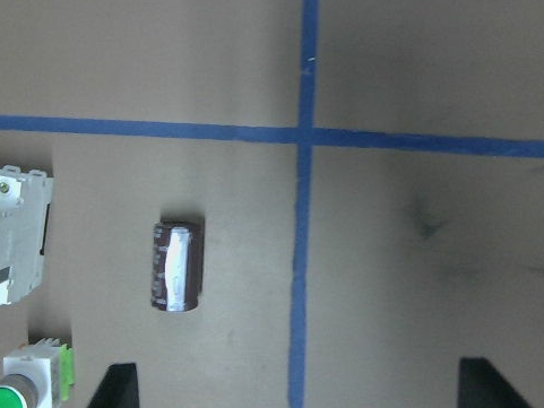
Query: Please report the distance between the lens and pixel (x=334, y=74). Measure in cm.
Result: That's 32.6 cm.
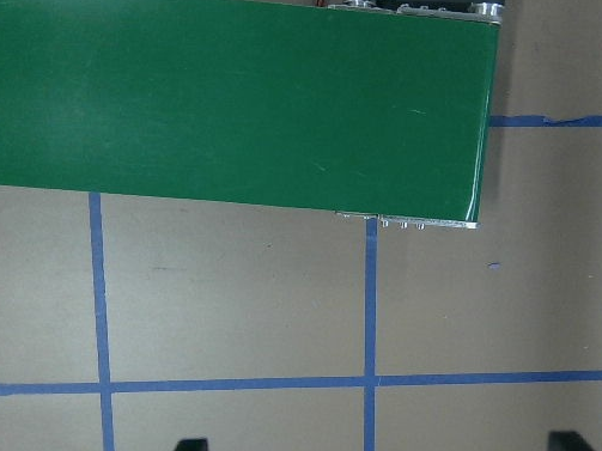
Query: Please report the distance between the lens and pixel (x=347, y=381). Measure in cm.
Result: That's 51.6 cm.
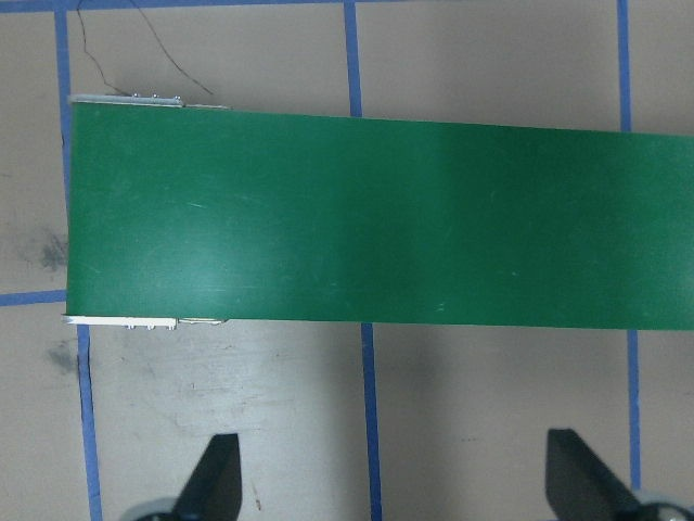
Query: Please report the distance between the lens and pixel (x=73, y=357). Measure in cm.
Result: That's 42.4 cm.
